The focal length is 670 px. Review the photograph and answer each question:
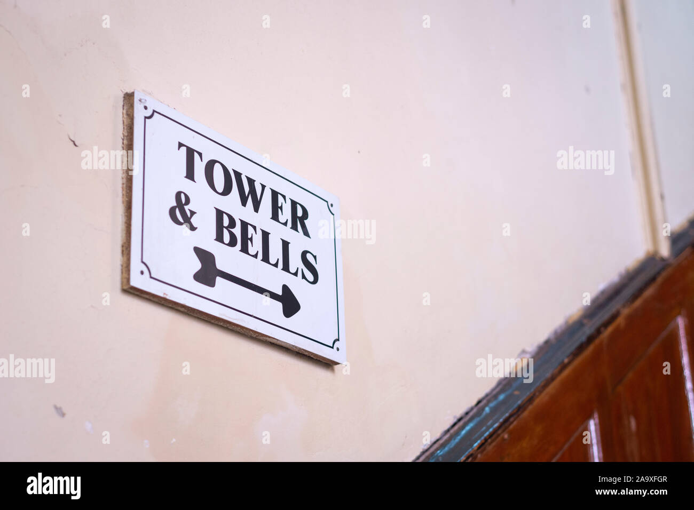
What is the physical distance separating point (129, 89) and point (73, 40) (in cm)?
8

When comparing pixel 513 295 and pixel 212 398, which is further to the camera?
pixel 513 295

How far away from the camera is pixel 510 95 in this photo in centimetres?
143

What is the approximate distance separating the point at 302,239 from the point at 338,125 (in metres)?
0.23

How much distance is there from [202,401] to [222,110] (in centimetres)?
38

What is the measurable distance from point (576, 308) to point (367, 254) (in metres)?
0.60

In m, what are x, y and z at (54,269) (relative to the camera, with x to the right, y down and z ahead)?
(-0.29, 0.01, 0.67)

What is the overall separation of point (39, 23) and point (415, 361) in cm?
69

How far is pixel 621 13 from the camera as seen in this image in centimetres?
191

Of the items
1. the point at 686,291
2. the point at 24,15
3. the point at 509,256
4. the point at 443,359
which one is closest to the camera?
the point at 24,15

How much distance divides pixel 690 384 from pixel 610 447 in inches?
15.3

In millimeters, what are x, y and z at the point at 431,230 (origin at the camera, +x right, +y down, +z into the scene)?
(145, -42, 1152)

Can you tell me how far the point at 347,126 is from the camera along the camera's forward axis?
3.50 feet

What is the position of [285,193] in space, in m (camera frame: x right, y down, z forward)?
(-0.08, -0.08, 0.91)

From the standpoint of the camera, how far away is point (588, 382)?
1288mm

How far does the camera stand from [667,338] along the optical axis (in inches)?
60.7

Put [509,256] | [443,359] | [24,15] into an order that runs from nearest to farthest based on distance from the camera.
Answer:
[24,15] < [443,359] < [509,256]

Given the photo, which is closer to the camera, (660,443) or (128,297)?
(128,297)

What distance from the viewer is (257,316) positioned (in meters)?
0.82

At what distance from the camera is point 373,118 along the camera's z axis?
1116mm

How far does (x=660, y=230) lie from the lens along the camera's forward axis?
1709 mm

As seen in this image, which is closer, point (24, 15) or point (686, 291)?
point (24, 15)

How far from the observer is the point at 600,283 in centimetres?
150
